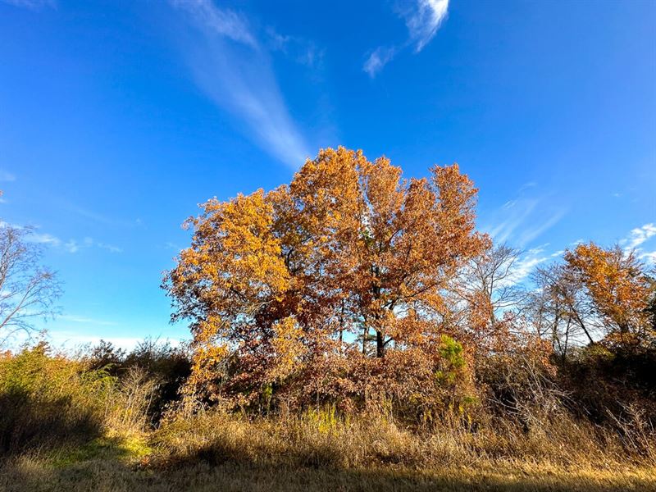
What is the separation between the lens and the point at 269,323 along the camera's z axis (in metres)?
14.8

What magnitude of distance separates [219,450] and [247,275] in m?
6.51

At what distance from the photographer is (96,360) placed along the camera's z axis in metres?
14.7

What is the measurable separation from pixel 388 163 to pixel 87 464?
51.3 ft

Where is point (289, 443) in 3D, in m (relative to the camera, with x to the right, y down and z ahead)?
(-0.97, 5.01, 8.03)

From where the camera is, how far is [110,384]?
12.9 meters

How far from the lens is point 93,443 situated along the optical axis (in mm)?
9398

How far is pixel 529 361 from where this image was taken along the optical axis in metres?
11.8

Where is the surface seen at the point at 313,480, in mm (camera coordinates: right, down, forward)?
(-267, 4361, 5895)

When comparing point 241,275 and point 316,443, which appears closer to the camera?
point 316,443

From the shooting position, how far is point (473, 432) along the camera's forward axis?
340 inches

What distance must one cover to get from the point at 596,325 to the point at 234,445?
24624 mm

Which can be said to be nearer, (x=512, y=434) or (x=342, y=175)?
(x=512, y=434)

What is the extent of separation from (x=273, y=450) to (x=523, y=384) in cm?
867

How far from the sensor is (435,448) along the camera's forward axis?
23.1ft

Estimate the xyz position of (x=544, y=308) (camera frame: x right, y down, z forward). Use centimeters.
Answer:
(1561, 453, 2286)

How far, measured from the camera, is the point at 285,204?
16.7 m

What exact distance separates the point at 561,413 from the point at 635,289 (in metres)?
19.4

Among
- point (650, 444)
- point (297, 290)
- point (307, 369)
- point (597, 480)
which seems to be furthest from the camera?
point (297, 290)

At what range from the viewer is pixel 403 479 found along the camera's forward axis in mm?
5727

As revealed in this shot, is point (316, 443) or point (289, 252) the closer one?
point (316, 443)

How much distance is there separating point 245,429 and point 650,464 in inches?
355

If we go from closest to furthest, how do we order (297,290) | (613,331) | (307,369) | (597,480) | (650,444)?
1. (597,480)
2. (650,444)
3. (307,369)
4. (297,290)
5. (613,331)
